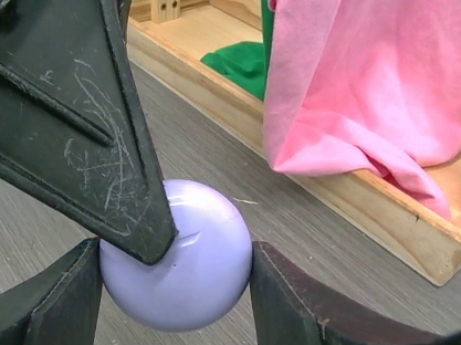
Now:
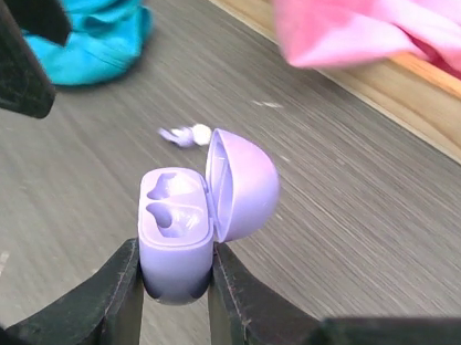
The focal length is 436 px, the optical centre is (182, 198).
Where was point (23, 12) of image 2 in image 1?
moved
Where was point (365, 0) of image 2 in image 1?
[332, 124]
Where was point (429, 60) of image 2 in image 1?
[383, 177]
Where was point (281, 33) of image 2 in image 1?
[268, 143]
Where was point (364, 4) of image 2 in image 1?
[331, 127]
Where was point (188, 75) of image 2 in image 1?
[173, 168]
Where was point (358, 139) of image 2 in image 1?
[325, 239]
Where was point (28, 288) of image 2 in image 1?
out of view
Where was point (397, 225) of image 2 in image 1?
hidden
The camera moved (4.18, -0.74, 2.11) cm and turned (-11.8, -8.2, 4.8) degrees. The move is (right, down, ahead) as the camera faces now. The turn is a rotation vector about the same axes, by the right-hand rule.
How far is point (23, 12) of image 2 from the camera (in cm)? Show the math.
Match in image 1: it moved, so can't triangulate
Estimated depth ≈ 20.6 cm
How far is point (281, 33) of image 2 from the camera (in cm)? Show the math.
Match in image 1: (268, 143)
Lens distortion: small
Corrected for the turn = (268, 143) rotated by (11.8, 8.2, -4.8) degrees = (332, 33)
Disparity in x = 332 - 281 = 51 px
Pixels from centre = 332 - 182 = 150 px
Depth = (focal length × move right - pixels from centre × move ahead) / disparity = (436 × 4.18 - 150 × 2.11) / 51 = (1822.48 - 316.5) / 51 = 1505.98 / 51 = 29.5 cm
